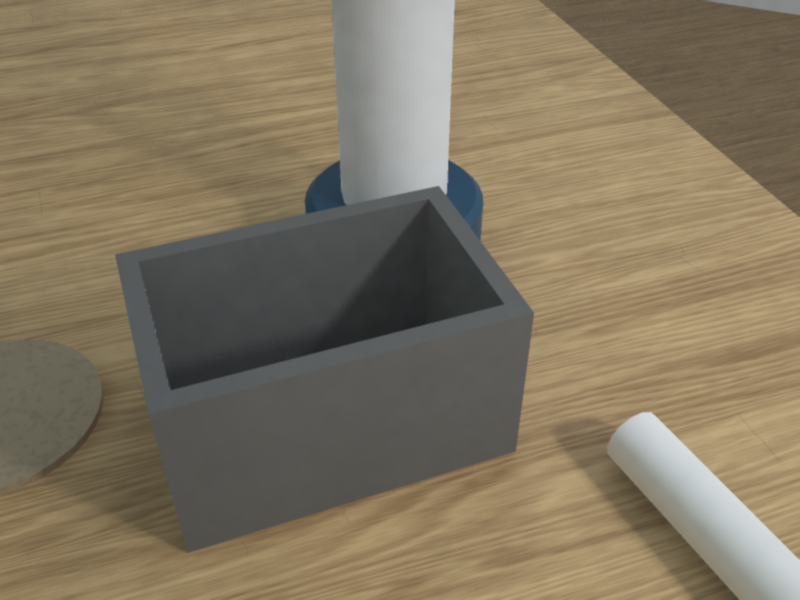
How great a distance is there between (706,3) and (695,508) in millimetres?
2713

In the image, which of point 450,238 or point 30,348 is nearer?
point 450,238

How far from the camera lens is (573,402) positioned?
38.6 centimetres

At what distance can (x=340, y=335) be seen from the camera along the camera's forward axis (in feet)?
1.316

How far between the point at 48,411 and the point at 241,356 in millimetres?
86

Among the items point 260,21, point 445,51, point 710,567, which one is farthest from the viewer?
point 260,21

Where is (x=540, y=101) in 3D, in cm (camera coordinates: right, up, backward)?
(9.7, 13.8, -60.0)

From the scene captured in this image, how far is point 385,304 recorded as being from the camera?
0.399 metres

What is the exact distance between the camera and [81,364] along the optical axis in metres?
0.399

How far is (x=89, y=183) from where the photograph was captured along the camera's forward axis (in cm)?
52.2

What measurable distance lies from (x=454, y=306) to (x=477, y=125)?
238 millimetres

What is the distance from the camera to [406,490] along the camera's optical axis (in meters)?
0.350

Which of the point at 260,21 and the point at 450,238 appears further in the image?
the point at 260,21

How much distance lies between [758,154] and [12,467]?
1972 millimetres

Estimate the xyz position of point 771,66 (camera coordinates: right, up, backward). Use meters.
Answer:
(1.012, 0.636, -2.357)

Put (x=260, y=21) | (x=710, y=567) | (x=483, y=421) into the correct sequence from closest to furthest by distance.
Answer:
(x=710, y=567) < (x=483, y=421) < (x=260, y=21)

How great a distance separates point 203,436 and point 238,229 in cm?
9.7

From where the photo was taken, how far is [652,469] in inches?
13.04

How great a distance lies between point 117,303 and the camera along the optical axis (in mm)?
438

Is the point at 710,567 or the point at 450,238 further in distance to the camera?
the point at 450,238

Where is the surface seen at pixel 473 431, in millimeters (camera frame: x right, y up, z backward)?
(29, -52, -345)

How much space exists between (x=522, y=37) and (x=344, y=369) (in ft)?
1.518

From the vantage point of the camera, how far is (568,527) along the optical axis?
33.6 cm
